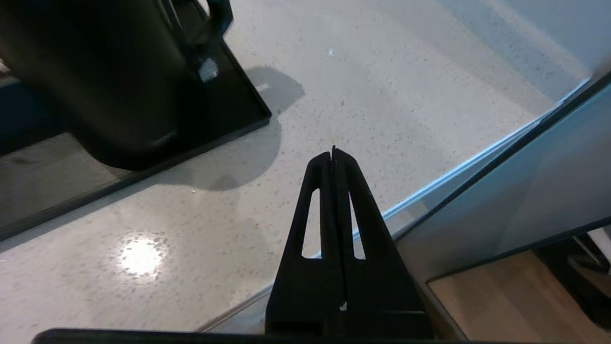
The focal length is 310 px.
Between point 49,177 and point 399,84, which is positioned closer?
point 49,177

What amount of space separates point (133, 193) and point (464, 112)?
391 millimetres

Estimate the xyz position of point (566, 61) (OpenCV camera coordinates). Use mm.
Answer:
(370, -161, 433)

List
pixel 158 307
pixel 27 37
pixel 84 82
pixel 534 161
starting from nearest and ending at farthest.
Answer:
pixel 27 37
pixel 84 82
pixel 158 307
pixel 534 161

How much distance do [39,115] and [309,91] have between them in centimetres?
29.0

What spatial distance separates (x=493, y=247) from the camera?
64.0cm

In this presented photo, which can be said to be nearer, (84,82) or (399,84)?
(84,82)

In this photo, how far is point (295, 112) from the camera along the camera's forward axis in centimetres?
36.3

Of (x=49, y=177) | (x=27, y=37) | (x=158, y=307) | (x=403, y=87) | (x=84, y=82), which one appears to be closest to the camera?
(x=27, y=37)

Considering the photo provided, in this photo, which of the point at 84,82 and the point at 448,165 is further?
the point at 448,165

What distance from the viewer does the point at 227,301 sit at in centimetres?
26.7

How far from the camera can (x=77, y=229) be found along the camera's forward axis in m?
0.285

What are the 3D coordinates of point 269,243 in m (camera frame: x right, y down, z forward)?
(-0.035, 0.066, 0.292)

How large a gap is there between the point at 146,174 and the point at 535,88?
1.631 ft

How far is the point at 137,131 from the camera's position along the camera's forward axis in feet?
0.914

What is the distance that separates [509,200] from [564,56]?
247 millimetres

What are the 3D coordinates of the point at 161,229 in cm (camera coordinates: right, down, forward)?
(-13.8, 5.2, 29.0)

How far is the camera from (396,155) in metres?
0.347

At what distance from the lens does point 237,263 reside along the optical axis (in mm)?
282

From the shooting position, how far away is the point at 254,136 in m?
0.344

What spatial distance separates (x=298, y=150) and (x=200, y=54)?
0.144 metres

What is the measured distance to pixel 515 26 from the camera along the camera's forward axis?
0.468m

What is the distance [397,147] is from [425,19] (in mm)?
244
